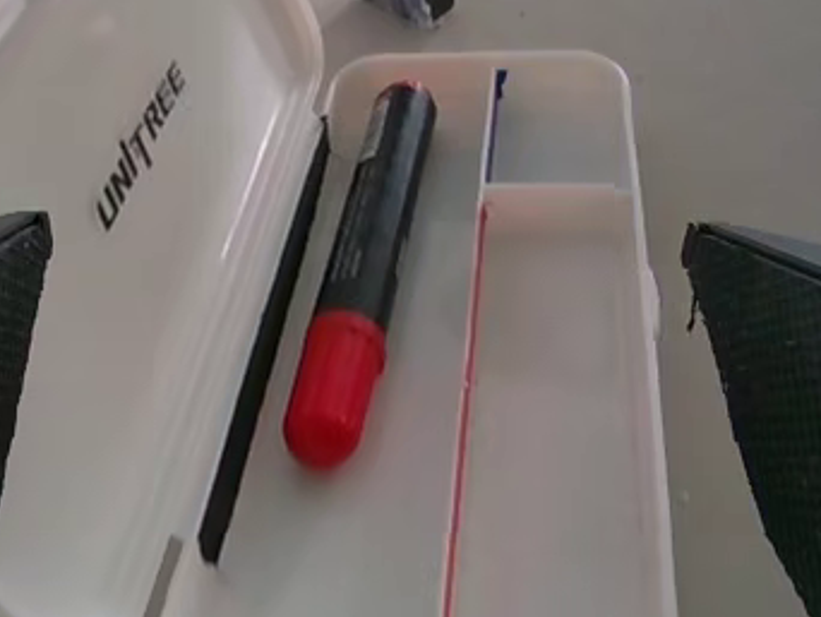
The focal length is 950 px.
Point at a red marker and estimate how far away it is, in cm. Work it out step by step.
Pixel: (342, 366)
Edges: (328, 266), (396, 283)
Apparent size = √((396 − 328)² + (283 − 266)²) = 70 px
Actual size ≈ 1.6 cm
Distance from the camera = focal length × actual size ÷ apparent size = 950 × 1.6 ÷ 70 = 21.7 cm
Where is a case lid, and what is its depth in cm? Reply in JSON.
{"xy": [128, 97], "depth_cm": 19.8}
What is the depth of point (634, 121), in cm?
26.4
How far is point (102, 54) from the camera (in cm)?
19.1
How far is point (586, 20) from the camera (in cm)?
30.8
